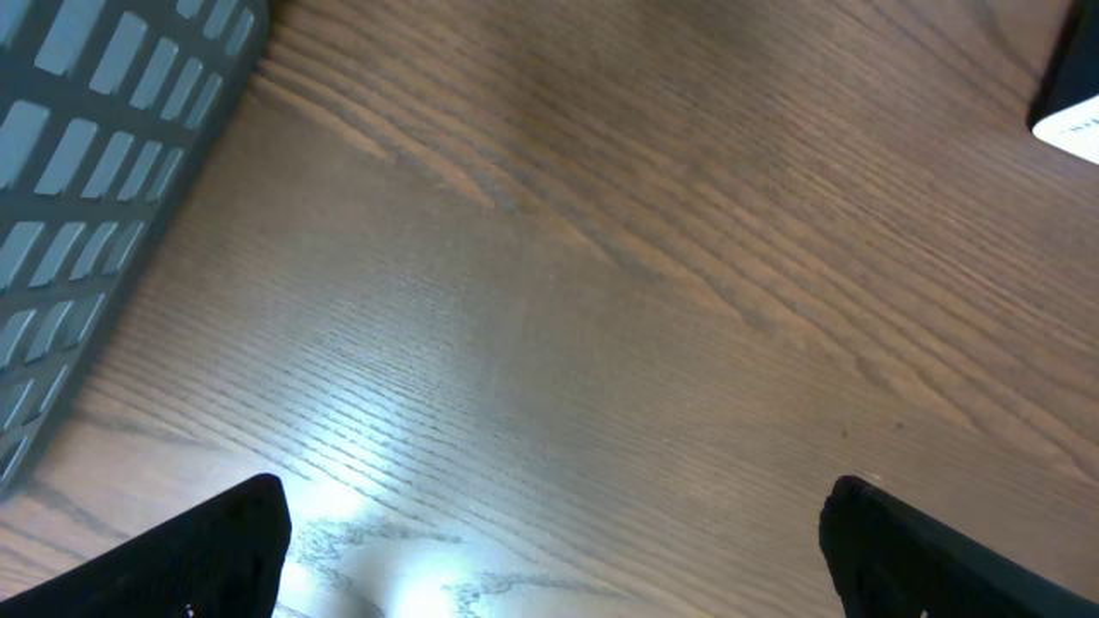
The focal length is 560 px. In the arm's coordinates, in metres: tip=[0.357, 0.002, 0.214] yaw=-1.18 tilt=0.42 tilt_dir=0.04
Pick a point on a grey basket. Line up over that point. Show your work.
Grey basket: pixel (124, 69)
Going straight down, the gripper lands at: (492, 343)
Gap right in the image ≈ -0.125 m
Gap up in the image ≈ 0.107 m
Image right, in the arm's axes = (cos(yaw), sin(yaw)) = (cos(-1.18), sin(-1.18)) = (0.381, -0.925)
Image up, in the arm's axes = (-sin(yaw), cos(yaw)) = (0.925, 0.381)
Move = gap right * image right + gap up * image up = -0.125 * (0.381, -0.925) + 0.107 * (0.925, 0.381) = (0.051, 0.156) m
New position = tip + move = (0.357, 0.002) + (0.051, 0.156) = (0.408, 0.158) m
Length of the move = sqrt(0.051^2 + 0.156^2) = 0.164 m
Lined up before moving (within 0.02 m)? 0.164 >= 0.02, so no
